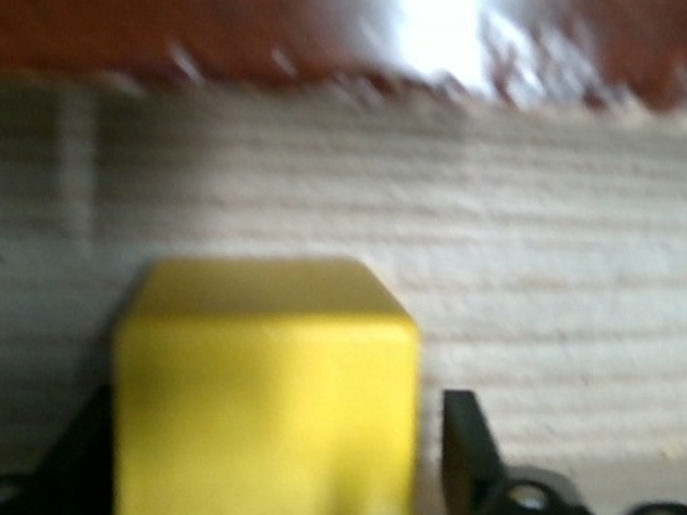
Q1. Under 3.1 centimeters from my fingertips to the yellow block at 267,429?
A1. No.

